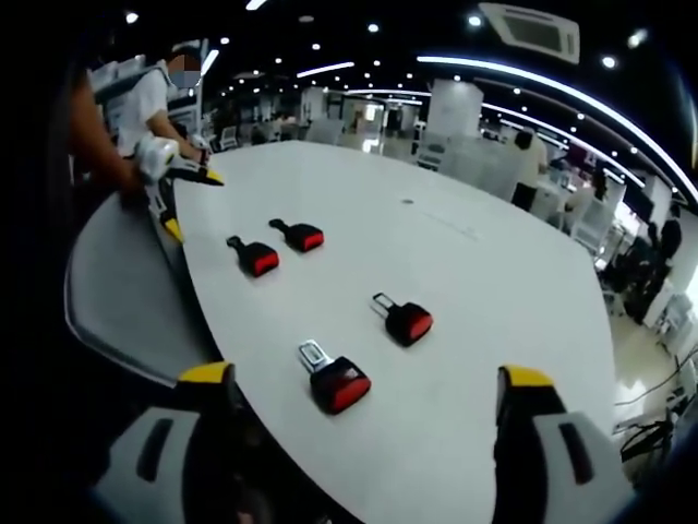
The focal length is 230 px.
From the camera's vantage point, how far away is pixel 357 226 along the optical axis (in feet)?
1.696

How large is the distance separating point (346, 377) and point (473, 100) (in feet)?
19.957

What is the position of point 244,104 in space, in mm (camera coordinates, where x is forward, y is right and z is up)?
(4342, -2887, 4211)

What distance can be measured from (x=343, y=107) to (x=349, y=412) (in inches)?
247.82

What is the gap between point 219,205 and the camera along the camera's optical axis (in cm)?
57.4

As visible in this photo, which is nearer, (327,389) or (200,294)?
(327,389)

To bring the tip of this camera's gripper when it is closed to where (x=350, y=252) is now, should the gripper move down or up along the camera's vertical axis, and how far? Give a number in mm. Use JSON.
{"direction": "up", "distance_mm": 89}

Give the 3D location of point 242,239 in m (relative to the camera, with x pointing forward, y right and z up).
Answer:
(0.436, -0.237, 0.057)

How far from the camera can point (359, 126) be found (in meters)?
4.998

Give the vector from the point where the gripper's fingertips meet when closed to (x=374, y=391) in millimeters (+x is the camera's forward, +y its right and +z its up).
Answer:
(99, 16, -73)

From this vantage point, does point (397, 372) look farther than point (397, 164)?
No

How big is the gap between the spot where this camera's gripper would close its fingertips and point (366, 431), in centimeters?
11.8

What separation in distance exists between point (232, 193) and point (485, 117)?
6531 mm

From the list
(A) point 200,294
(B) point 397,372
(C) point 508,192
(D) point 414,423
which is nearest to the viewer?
(D) point 414,423

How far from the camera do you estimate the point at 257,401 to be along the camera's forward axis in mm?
198

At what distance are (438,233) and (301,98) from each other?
651.7 centimetres

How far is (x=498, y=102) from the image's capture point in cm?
391.7

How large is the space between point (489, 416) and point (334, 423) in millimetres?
177

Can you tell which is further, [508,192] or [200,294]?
[508,192]

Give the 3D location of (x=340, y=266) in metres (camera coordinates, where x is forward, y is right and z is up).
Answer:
(0.394, -0.027, 0.000)

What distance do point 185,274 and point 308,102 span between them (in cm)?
636.9

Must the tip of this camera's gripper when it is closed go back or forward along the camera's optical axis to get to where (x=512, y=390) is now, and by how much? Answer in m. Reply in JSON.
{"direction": "back", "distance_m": 0.054}

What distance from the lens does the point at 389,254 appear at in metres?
0.437

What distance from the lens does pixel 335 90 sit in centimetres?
512.4

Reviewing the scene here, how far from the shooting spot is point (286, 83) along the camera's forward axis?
4645 millimetres

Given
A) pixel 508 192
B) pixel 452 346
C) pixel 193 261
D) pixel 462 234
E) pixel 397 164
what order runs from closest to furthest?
pixel 452 346 < pixel 193 261 < pixel 462 234 < pixel 508 192 < pixel 397 164

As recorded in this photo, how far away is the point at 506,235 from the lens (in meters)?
0.593
